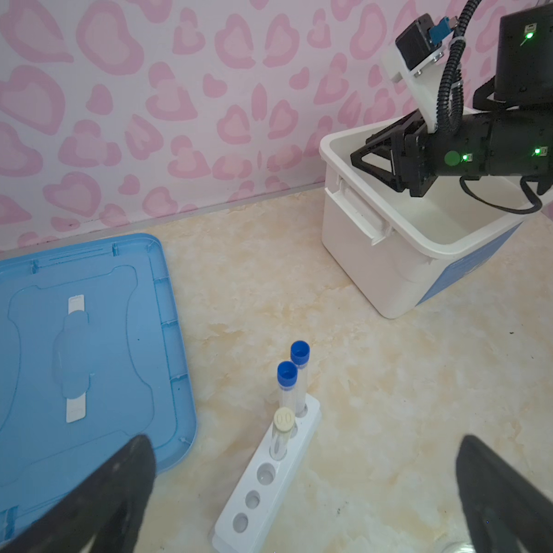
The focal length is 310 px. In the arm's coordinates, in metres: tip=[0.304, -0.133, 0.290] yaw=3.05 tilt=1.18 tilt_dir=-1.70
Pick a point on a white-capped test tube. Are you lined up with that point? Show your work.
White-capped test tube: pixel (283, 421)
Going straight down, the gripper lands at: (269, 526)
Error right in the image ≈ 0.002 m
Error up in the image ≈ 0.046 m
Image right, in the arm's axes = (cos(yaw), sin(yaw)) = (cos(3.05), sin(3.05)) = (-0.996, 0.091)
Image up, in the arm's axes = (-sin(yaw), cos(yaw)) = (-0.091, -0.996)
Move = error right × image right + error up × image up = 0.002 × (-0.996, 0.091) + 0.046 × (-0.091, -0.996) = (-0.006, -0.046) m
Goal = tip + move = (0.304, -0.133) + (-0.006, -0.046) = (0.298, -0.179) m
Length of the move = √((-0.006)² + (-0.046)²) = 0.046 m
Lined up (within 0.02 m)? 0.046 ≥ 0.02, so no
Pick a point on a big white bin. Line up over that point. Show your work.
Big white bin: pixel (373, 269)
Going straight down, the gripper lands at: (269, 526)
Error right in the image ≈ 0.129 m
Error up in the image ≈ 0.269 m
Image right, in the arm's axes = (cos(yaw), sin(yaw)) = (cos(3.05), sin(3.05)) = (-0.996, 0.091)
Image up, in the arm's axes = (-sin(yaw), cos(yaw)) = (-0.091, -0.996)
Move = error right × image right + error up × image up = 0.129 × (-0.996, 0.091) + 0.269 × (-0.091, -0.996) = (-0.153, -0.256) m
Goal = tip + move = (0.304, -0.133) + (-0.153, -0.256) = (0.151, -0.389) m
Length of the move = √((-0.153)² + (-0.256)²) = 0.298 m
Lined up to begin with (within 0.02 m)? 0.298 ≥ 0.02, so no
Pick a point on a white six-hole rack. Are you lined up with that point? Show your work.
White six-hole rack: pixel (254, 497)
Going straight down, the gripper lands at: (269, 526)
Error right in the image ≈ -0.015 m
Error up in the image ≈ 0.021 m
Image right, in the arm's axes = (cos(yaw), sin(yaw)) = (cos(3.05), sin(3.05)) = (-0.996, 0.091)
Image up, in the arm's axes = (-sin(yaw), cos(yaw)) = (-0.091, -0.996)
Move = error right × image right + error up × image up = -0.015 × (-0.996, 0.091) + 0.021 × (-0.091, -0.996) = (0.013, -0.022) m
Goal = tip + move = (0.304, -0.133) + (0.013, -0.022) = (0.317, -0.155) m
Length of the move = √(0.013² + (-0.022)²) = 0.026 m
Lined up (within 0.02 m)? 0.026 ≥ 0.02, so no
